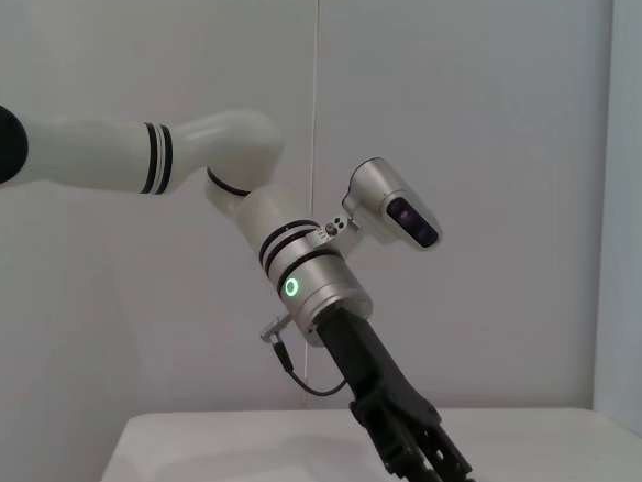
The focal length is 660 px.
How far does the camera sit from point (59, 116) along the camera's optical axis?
2.490 ft

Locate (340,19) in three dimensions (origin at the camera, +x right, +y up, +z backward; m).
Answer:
(0.023, 0.260, -0.783)

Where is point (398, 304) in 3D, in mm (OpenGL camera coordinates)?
(96, -79, -826)

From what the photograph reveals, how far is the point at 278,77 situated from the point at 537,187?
1.132 ft

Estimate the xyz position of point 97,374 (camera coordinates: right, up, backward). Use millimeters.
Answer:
(-264, -158, -794)

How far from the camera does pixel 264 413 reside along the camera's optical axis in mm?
802

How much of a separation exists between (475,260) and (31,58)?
0.569 m

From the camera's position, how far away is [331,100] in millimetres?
791

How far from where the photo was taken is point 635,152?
0.779 metres

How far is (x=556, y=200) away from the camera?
0.834 meters

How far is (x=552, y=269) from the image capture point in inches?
33.16

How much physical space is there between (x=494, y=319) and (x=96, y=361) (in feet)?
1.599

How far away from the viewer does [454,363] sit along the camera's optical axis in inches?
33.10

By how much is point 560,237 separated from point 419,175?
0.644 ft

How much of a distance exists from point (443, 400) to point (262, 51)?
48.1 centimetres

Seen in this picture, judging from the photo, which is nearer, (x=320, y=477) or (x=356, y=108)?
(x=320, y=477)

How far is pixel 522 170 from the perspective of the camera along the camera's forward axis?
0.826 metres

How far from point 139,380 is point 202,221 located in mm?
204

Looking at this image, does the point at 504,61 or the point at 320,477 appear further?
the point at 504,61

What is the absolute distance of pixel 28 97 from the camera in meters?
0.753
